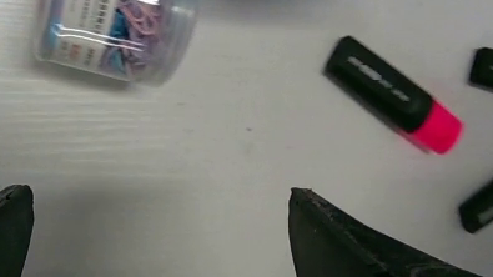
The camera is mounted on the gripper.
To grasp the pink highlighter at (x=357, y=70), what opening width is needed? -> 2.6 cm
